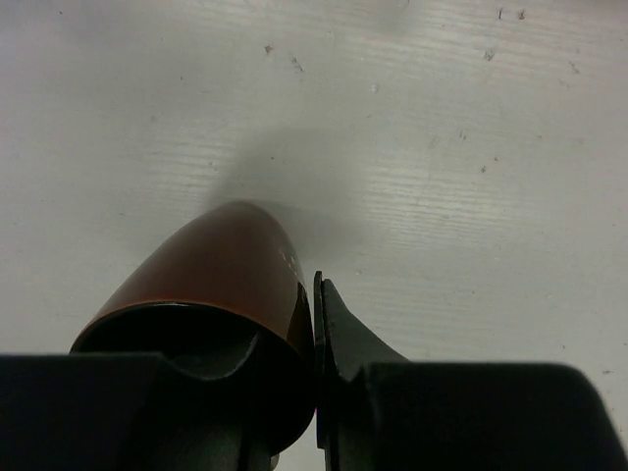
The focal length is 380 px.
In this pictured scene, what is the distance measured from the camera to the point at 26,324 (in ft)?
0.661

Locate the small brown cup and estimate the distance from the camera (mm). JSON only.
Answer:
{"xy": [210, 279], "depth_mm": 94}

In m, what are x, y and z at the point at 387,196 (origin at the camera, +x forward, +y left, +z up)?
(0.169, -0.029, 0.018)

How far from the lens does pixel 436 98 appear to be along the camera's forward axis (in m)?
0.151

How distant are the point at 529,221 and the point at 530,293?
4.0cm

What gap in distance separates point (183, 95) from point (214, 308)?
0.102 m

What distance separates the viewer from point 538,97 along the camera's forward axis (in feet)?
0.493

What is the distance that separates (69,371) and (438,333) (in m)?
0.189

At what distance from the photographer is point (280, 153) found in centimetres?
16.1

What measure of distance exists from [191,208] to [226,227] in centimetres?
5.0

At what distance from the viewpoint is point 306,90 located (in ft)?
0.493

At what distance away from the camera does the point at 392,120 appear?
6.09 inches

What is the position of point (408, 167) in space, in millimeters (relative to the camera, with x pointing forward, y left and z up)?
(163, -38, 30)

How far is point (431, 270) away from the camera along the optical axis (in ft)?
0.604

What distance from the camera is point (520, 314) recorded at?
195 mm

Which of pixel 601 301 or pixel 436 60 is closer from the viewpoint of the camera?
pixel 436 60

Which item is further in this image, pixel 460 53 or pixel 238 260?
pixel 460 53

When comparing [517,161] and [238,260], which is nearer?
[238,260]
